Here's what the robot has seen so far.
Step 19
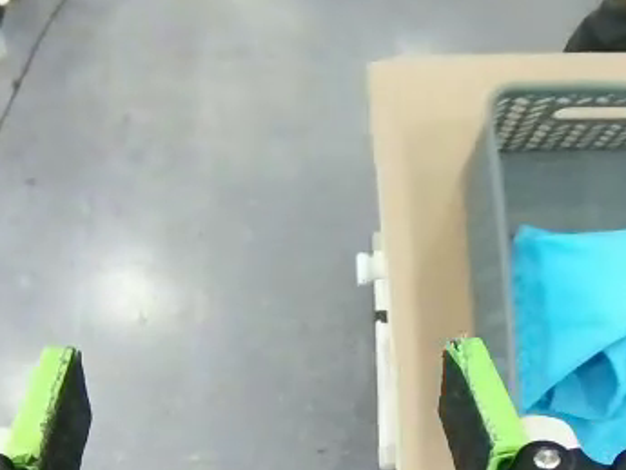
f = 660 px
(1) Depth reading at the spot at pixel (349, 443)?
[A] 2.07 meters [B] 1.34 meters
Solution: [B]
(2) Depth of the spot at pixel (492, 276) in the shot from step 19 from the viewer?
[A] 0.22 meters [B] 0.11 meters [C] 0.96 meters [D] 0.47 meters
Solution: [D]
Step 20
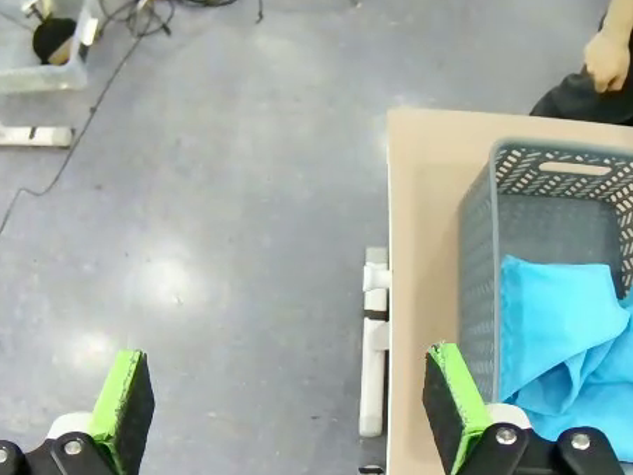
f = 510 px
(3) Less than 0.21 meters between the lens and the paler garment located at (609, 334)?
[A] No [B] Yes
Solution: [A]
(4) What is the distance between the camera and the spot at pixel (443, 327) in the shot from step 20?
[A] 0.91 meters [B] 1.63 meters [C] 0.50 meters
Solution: [C]
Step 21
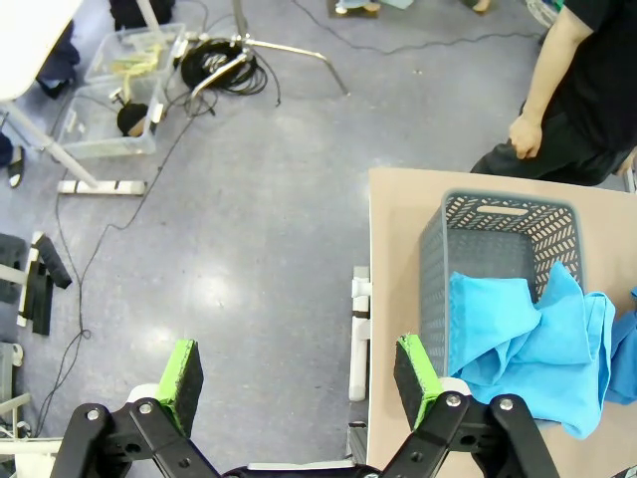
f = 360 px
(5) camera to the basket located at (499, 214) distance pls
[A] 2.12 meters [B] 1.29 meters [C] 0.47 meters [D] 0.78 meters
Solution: [C]
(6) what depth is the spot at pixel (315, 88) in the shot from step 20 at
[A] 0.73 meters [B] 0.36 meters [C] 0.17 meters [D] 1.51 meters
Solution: [D]
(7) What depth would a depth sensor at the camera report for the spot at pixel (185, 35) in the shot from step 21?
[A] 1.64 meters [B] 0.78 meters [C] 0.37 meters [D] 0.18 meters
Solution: [A]
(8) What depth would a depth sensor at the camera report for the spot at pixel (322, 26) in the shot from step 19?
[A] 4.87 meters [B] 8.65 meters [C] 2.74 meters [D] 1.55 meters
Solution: [D]
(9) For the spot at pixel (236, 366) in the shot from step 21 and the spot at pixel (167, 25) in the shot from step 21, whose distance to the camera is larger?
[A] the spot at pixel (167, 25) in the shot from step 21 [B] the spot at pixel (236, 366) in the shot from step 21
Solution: [A]
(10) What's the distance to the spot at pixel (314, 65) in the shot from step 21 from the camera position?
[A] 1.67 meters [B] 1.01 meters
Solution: [A]
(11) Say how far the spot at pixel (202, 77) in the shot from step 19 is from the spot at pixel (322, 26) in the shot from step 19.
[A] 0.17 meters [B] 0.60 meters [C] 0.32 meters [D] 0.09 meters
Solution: [C]
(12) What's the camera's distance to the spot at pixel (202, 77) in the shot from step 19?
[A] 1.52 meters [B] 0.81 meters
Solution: [A]
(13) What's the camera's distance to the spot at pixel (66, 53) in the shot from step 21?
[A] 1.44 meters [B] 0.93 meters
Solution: [A]
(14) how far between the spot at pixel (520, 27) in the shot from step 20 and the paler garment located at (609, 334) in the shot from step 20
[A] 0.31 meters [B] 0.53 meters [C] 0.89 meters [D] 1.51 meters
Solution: [D]
